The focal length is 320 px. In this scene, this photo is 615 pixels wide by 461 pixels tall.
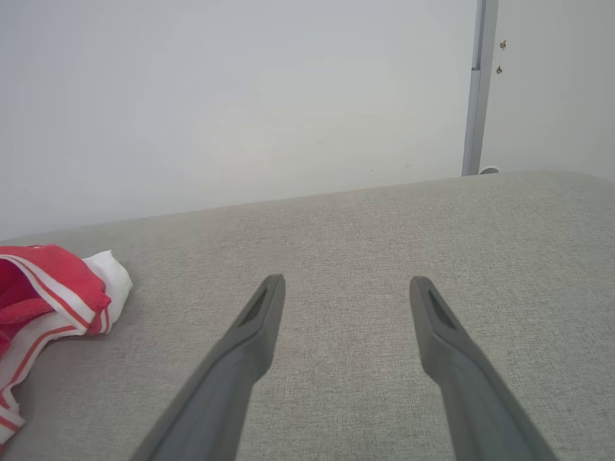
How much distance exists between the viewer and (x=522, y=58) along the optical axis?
505mm

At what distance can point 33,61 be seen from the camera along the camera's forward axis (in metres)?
0.495

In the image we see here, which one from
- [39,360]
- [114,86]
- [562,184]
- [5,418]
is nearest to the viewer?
[5,418]

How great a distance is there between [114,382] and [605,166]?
88.2 centimetres

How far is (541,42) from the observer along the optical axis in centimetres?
48.9

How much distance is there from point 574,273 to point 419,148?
0.350 metres

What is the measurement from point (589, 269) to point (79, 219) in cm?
78.2

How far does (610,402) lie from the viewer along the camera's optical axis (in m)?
0.160

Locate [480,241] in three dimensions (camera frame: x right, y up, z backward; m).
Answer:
(0.160, -0.011, -0.279)

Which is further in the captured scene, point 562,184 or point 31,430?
point 562,184

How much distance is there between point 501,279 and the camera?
0.789 feet

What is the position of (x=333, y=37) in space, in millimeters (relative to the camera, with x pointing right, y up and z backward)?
(38, 280, -457)

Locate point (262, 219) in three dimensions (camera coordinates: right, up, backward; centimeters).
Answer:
(-5.3, 1.3, -38.8)

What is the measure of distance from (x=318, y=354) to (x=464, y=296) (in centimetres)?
11.9

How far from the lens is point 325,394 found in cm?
20.0

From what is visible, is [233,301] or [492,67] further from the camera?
[492,67]

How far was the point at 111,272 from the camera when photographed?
29.3 centimetres

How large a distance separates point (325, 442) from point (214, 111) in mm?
488

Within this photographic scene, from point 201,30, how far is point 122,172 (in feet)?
0.920

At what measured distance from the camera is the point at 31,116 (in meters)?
0.543

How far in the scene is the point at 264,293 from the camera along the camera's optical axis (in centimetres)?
9.9

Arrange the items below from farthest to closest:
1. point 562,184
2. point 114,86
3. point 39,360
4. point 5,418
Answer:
point 114,86 > point 562,184 > point 39,360 > point 5,418

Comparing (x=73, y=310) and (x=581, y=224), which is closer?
(x=73, y=310)
